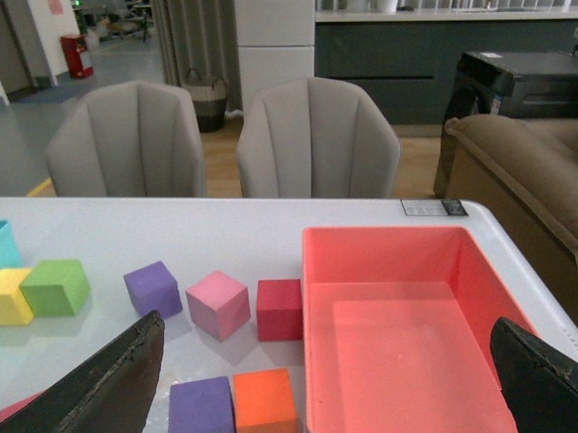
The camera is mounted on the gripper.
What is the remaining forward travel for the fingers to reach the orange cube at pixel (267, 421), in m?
0.167 m ahead.
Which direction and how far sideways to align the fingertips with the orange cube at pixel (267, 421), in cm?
Approximately 3.5 cm to the left.
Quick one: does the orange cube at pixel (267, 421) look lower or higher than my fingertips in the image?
In the image, the orange cube at pixel (267, 421) appears lower than the fingertips.
